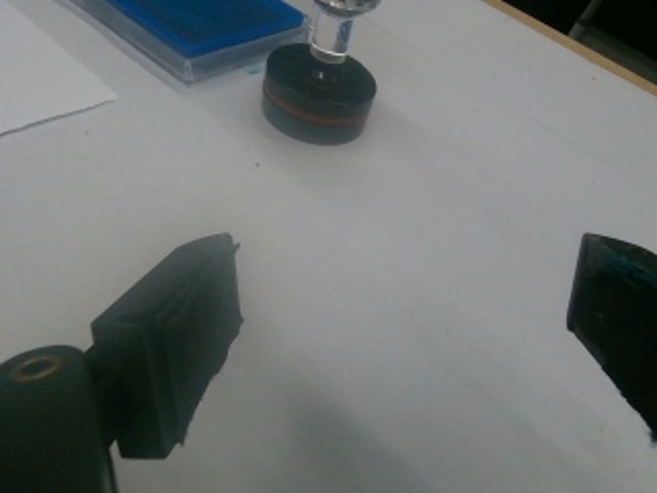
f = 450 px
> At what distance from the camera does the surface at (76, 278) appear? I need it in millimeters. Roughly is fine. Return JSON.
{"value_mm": 144}
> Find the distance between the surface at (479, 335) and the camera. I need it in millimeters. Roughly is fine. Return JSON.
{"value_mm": 159}
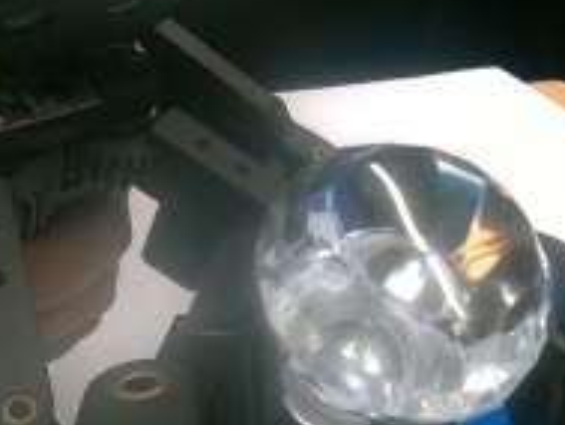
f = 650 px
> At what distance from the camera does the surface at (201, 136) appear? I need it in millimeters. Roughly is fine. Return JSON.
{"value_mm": 143}
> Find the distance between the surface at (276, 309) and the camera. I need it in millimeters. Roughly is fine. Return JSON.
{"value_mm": 79}
